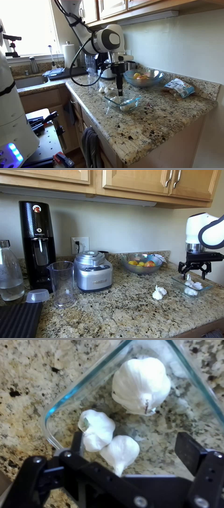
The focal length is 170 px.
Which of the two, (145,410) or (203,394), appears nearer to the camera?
(145,410)

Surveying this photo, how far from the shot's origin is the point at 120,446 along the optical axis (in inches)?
8.49

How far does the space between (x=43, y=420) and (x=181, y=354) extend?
0.206 metres

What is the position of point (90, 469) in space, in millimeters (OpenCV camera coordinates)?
(-12, 24, 91)

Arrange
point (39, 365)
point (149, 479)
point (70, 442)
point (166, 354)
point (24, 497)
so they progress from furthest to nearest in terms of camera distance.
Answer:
point (70, 442) > point (39, 365) > point (166, 354) > point (149, 479) > point (24, 497)

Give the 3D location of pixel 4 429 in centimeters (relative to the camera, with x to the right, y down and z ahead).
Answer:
(-18.0, 0.9, 27.3)

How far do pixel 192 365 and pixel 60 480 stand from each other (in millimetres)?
187

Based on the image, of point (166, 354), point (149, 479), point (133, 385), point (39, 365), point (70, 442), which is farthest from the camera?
point (70, 442)

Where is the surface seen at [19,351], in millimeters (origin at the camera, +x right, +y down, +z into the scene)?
(-122, -95, 217)

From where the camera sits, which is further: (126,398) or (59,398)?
(59,398)

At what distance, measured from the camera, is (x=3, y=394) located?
0.805ft

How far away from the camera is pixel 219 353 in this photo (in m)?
0.195

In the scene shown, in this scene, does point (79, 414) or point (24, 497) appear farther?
point (79, 414)

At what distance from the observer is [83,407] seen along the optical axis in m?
0.239

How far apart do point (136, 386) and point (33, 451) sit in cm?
21.3

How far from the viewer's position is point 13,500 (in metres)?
0.073

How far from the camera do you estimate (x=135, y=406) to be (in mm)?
179

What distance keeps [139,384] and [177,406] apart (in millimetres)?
79

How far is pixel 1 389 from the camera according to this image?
242mm

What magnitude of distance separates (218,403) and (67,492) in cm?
20.3

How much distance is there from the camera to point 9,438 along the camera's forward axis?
0.280m

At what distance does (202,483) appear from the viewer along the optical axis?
85 millimetres

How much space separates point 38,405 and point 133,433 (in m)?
0.146
